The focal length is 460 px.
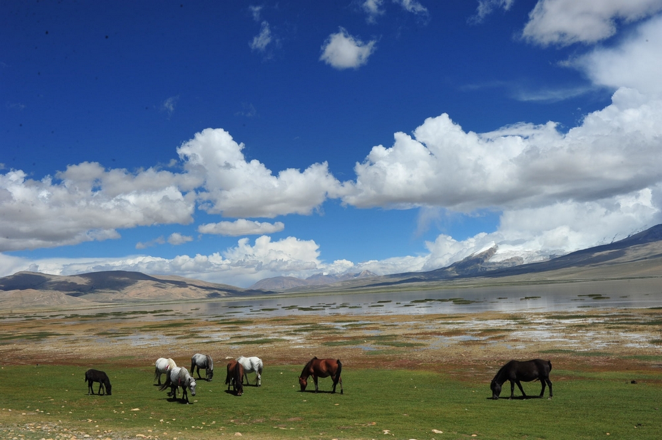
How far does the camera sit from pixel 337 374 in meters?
24.5

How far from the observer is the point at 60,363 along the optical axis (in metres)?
43.7

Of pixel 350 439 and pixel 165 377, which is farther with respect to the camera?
pixel 165 377

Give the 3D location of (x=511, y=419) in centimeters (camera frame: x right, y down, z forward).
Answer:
(704, 780, 1788)

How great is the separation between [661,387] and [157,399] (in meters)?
26.4

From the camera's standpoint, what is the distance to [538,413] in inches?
746

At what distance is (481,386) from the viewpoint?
2667 centimetres

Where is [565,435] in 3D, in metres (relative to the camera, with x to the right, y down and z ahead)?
(8.09, 7.42, 15.80)

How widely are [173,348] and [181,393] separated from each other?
3063 centimetres

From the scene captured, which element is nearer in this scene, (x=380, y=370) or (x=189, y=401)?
(x=189, y=401)

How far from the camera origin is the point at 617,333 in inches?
1983

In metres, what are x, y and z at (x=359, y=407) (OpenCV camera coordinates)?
(1.32, 8.57, 20.95)

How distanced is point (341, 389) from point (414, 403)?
4.87 meters

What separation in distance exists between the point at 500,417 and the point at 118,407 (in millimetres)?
17275

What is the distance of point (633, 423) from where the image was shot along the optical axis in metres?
17.1

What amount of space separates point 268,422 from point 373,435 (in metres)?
4.83

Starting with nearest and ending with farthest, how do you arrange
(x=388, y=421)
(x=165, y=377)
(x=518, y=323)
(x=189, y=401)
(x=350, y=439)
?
(x=350, y=439) < (x=388, y=421) < (x=189, y=401) < (x=165, y=377) < (x=518, y=323)

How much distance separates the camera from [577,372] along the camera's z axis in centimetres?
3019

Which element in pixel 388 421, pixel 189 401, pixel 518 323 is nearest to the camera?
pixel 388 421

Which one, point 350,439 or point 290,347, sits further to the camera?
point 290,347

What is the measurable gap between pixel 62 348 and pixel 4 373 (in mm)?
25831

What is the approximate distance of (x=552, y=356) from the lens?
1497 inches

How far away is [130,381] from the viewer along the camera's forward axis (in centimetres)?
3083
